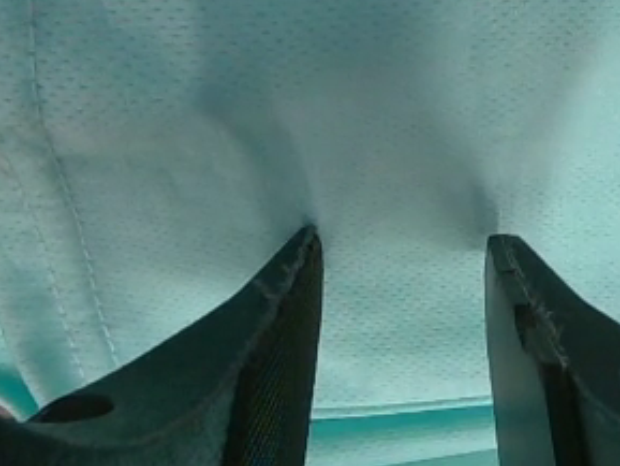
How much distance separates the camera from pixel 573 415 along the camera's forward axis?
71 millimetres

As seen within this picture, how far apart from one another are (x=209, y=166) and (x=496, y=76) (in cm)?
4.6

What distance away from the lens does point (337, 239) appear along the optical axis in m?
0.146

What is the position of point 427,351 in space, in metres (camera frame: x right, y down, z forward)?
(0.023, 0.023, 0.165)

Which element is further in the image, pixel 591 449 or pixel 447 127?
pixel 447 127

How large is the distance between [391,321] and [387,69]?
5.4 cm

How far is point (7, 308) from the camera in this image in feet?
0.474

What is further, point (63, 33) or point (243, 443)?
point (63, 33)

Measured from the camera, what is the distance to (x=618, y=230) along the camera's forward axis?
152 millimetres

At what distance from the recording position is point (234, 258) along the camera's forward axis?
0.145 metres

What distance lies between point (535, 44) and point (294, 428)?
65 millimetres

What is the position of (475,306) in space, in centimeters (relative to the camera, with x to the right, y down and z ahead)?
(3.1, 1.4, 15.9)

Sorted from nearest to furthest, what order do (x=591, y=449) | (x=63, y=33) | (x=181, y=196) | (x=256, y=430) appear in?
(x=591, y=449) < (x=256, y=430) < (x=63, y=33) < (x=181, y=196)

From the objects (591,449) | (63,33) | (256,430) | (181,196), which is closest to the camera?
(591,449)

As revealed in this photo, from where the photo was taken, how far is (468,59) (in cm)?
12.4

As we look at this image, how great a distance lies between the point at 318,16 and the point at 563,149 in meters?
0.049

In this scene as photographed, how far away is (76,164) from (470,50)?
0.060 meters

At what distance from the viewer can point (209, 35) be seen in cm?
11.7

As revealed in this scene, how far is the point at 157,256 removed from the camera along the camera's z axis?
142mm

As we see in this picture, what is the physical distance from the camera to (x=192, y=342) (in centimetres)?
9.8

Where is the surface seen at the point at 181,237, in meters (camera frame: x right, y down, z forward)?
(-0.020, 0.000, 0.140)

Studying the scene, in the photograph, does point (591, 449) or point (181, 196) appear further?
point (181, 196)

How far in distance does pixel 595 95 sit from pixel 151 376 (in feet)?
0.274
